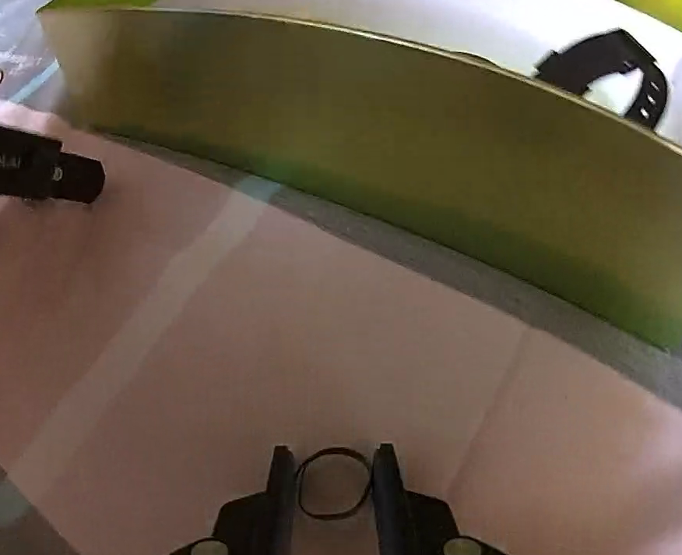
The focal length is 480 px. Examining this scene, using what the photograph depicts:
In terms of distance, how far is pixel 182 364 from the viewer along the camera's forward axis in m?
0.14

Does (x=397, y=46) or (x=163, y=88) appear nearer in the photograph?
(x=397, y=46)

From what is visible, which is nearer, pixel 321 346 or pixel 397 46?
pixel 397 46

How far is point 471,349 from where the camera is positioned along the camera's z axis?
14.0 centimetres

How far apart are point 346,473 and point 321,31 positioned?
0.12m

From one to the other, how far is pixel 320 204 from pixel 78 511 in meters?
0.13

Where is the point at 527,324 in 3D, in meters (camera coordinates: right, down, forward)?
(0.059, 0.014, 0.144)

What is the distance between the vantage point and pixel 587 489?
0.11 m

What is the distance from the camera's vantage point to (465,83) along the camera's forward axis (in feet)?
0.35

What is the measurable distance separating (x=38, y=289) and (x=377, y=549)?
0.15 m

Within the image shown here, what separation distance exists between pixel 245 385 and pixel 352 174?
2.93 inches

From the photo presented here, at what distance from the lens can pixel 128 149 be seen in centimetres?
19.7

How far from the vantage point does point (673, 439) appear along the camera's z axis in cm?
12.0

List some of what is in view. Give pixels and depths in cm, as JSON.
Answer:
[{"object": "black watch", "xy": [609, 65], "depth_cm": 12.5}]

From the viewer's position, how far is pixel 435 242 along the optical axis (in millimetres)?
161

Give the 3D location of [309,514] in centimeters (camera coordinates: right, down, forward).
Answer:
(-0.8, 6.2, 11.5)

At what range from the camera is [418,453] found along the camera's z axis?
12.3 centimetres

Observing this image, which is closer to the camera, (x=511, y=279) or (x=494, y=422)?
(x=494, y=422)
